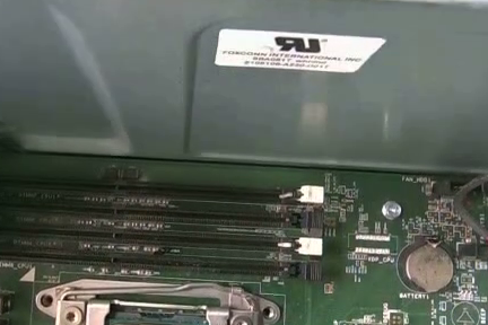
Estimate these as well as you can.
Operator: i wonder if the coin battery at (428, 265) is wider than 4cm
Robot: No
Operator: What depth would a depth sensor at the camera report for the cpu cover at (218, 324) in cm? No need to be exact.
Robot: 18cm
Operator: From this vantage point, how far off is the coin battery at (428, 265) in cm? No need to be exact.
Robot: 19cm
